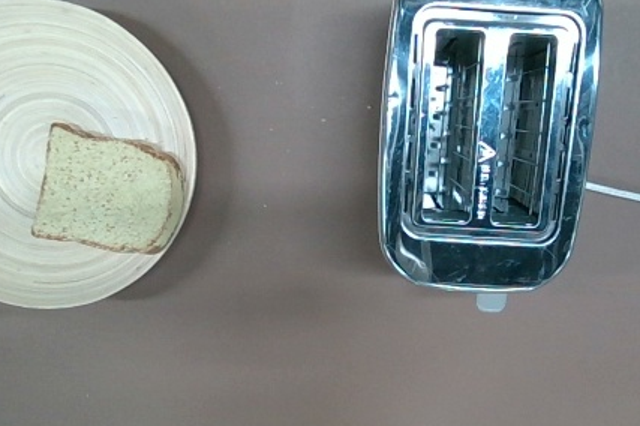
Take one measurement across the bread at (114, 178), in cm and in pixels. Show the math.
Physical size ≈ 11.0 cm
Edge pixels: (102, 247), (122, 140)
Apparent size = √((122 − 102)² + (247 − 140)²) = 109 px
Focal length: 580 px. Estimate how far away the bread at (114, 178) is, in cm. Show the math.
Distance from the camera = focal length × physical size / apparent size = 580 × 11.0 / 109 = 58.5 cm
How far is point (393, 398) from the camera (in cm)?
66.5
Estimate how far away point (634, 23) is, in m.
0.58
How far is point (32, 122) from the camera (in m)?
0.60
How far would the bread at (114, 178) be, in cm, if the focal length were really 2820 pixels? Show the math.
Distance from the camera = focal length × physical size / apparent size = 2820 × 11.0 / 109 = 284.6 cm
